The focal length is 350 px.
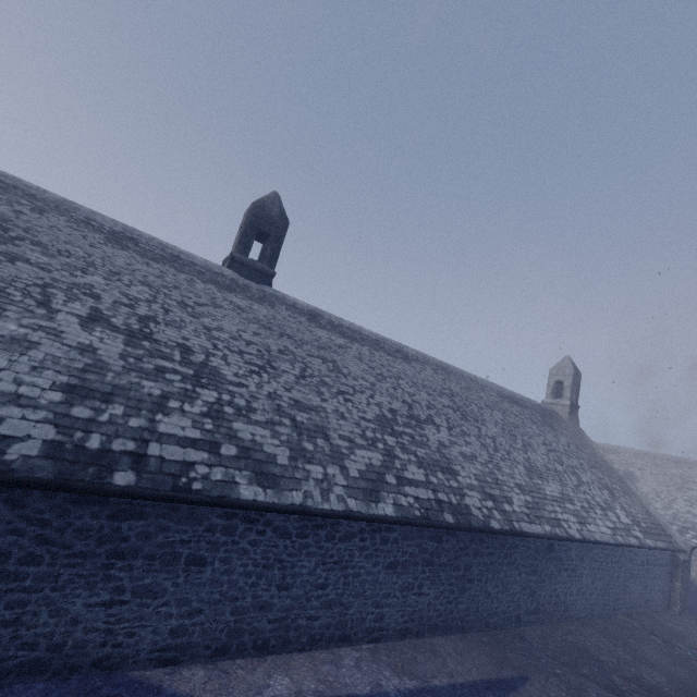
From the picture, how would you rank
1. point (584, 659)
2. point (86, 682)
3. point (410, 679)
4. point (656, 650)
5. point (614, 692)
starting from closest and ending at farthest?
1. point (86, 682)
2. point (410, 679)
3. point (614, 692)
4. point (584, 659)
5. point (656, 650)

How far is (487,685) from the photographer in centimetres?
783

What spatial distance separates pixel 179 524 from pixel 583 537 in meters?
14.1

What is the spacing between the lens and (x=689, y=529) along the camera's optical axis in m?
24.5

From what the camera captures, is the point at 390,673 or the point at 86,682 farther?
the point at 390,673

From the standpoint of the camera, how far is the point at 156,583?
6023mm

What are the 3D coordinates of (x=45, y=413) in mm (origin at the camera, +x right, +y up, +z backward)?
(-5110, -1092, -5871)

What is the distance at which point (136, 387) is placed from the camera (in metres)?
7.20

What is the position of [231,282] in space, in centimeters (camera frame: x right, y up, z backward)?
(-434, 244, -1292)

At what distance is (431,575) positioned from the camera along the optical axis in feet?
30.4

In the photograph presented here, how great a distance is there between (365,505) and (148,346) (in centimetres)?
636

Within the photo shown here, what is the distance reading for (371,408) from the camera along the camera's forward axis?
38.3 feet

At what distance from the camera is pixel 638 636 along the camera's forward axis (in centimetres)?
1283

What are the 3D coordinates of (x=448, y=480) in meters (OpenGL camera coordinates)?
(3.11, -4.13, -10.88)

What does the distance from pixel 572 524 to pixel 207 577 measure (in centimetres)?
1330

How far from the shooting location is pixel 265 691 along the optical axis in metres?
6.11

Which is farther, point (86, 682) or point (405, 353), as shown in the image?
point (405, 353)

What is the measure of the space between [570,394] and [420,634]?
2031cm

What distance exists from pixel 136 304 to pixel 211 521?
19.5 feet

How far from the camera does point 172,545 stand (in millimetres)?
6172

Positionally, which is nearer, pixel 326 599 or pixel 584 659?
pixel 326 599

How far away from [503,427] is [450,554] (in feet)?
28.1

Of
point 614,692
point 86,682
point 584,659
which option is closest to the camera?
point 86,682
